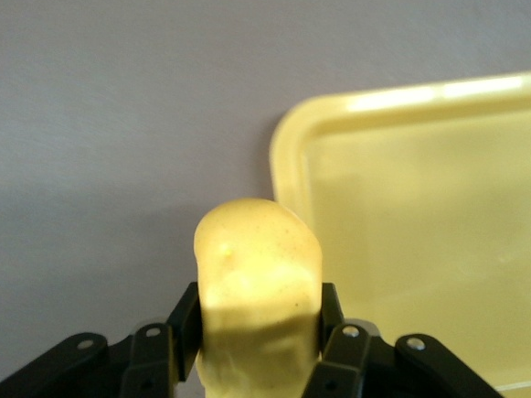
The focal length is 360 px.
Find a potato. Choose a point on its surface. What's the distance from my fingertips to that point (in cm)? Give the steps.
Where the fingertips would meet: pixel (262, 316), depth ≈ 16.4 cm
Potato: pixel (258, 253), depth ≈ 12.6 cm
Ahead = object depth - fingertip depth = 12.6 - 16.4 = -3.8 cm
Right of the fingertips ≈ 0.1 cm
Down from the fingertips ≈ -3.7 cm
Total distance = sqrt(ahead^2 + right^2 + down^2) = sqrt((-3.8)^2 + 0.1^2 + (-3.7)^2) = 5.3 cm
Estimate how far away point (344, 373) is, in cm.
8.8
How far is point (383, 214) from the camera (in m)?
0.26
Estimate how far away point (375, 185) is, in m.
0.26
